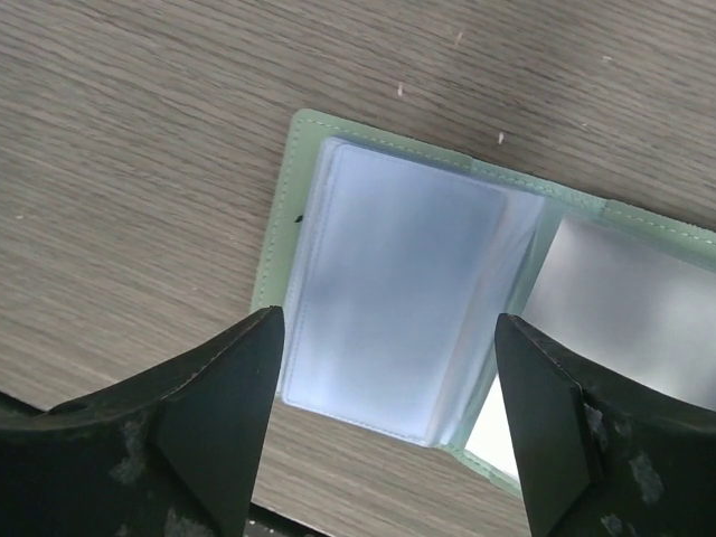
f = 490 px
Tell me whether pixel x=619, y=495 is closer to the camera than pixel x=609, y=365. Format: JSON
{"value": true}
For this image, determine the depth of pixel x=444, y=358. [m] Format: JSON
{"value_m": 0.160}
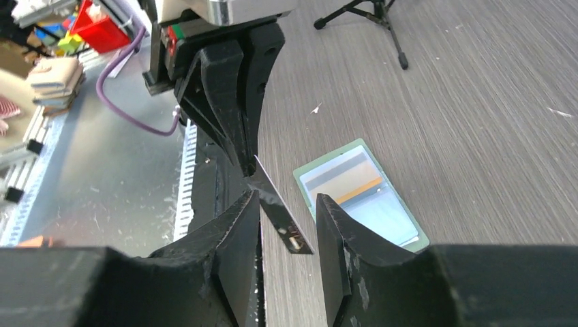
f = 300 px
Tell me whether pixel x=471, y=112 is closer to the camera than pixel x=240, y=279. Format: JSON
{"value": false}
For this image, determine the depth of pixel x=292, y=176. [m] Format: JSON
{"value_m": 0.410}
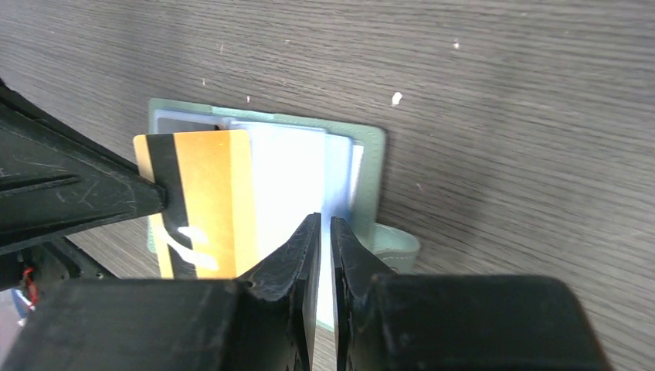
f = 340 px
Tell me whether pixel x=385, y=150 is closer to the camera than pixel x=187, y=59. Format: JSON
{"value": true}
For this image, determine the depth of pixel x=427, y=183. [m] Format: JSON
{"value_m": 0.136}
